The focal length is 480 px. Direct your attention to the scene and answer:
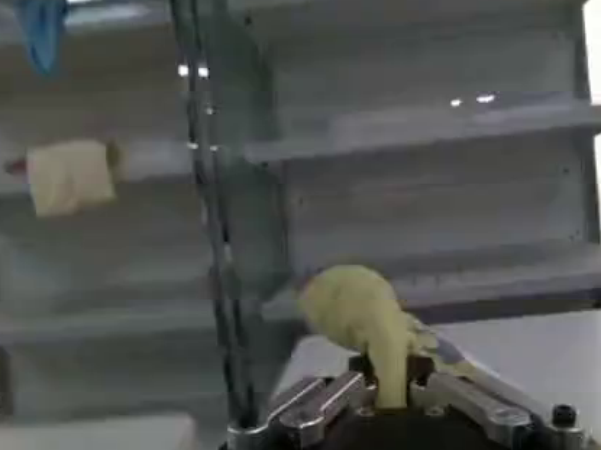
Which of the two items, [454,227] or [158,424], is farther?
[454,227]

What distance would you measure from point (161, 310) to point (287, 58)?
2.609 ft

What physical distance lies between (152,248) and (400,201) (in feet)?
2.53

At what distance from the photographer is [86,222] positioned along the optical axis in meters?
1.57

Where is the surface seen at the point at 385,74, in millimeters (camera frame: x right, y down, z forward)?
(253, -440, 1400)

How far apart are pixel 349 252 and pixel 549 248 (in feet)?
1.87

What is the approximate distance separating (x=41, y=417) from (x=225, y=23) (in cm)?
129.2

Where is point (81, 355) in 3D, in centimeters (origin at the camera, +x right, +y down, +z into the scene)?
(-68.1, 41.3, 158.0)

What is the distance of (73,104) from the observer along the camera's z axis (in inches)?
61.38

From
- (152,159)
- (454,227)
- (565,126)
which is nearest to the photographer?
(565,126)

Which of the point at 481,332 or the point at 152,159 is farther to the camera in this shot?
the point at 152,159

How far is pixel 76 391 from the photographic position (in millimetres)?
1591

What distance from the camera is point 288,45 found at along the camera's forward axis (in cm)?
142.9

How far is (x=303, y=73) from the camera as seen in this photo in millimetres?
1439

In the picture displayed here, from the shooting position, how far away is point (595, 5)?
4.417 feet

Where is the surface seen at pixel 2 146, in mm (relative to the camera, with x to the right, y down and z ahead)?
(-909, -238, 1608)

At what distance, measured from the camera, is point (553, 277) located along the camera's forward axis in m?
1.00

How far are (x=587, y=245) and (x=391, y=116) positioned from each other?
2.185ft

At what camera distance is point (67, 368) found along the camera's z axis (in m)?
1.59

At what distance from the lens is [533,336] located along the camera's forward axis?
1.749 feet

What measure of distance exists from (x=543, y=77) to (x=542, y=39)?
106 mm

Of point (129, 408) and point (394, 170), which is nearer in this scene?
point (394, 170)

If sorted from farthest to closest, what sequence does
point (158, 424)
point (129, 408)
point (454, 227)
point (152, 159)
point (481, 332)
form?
point (129, 408) > point (454, 227) > point (152, 159) > point (481, 332) > point (158, 424)
